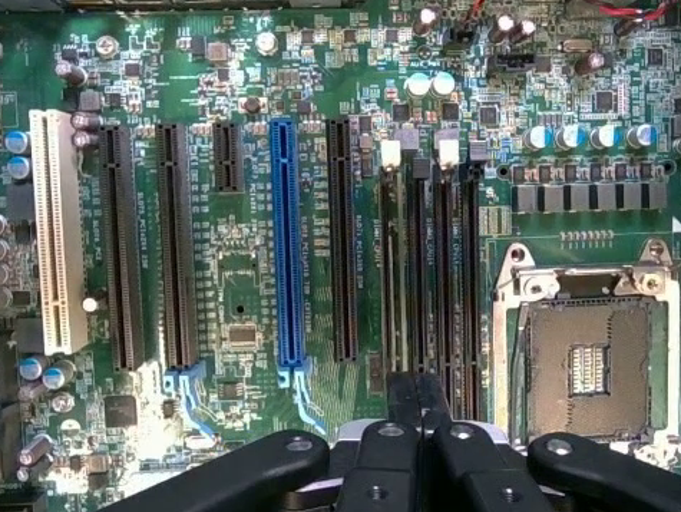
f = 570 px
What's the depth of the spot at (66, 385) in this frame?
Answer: The camera is 22.1 centimetres from the spot at (66, 385).
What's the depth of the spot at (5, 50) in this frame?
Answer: The camera is 20.9 centimetres from the spot at (5, 50).
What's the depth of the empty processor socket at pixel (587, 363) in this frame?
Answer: The camera is 22.1 centimetres from the empty processor socket at pixel (587, 363).
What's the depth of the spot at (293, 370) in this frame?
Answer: The camera is 21.3 centimetres from the spot at (293, 370).
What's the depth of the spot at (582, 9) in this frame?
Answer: The camera is 20.8 centimetres from the spot at (582, 9).
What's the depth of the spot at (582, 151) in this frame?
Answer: The camera is 21.4 centimetres from the spot at (582, 151).
